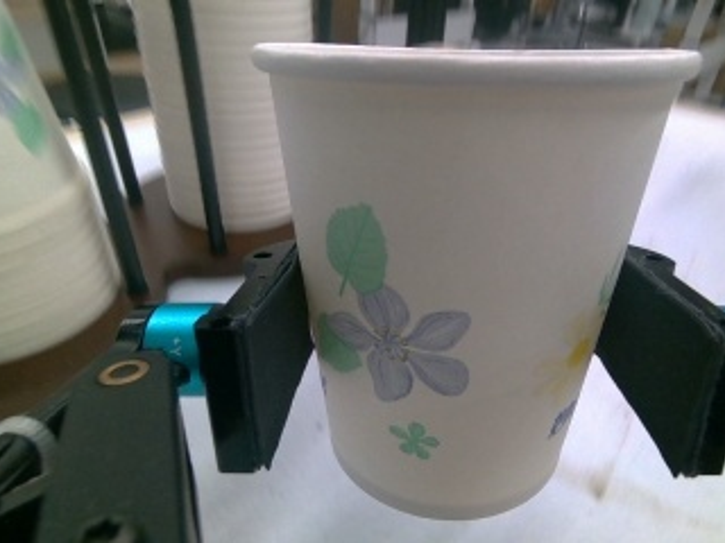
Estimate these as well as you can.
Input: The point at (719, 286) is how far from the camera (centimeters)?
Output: 23.4 centimeters
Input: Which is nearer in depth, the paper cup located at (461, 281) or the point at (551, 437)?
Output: the paper cup located at (461, 281)
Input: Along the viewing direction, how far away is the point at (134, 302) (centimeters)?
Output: 19.7 centimeters
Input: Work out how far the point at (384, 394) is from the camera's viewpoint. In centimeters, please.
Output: 8.1 centimeters
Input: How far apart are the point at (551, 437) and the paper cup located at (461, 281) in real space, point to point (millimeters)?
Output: 42 millimeters
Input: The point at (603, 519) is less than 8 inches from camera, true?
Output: yes
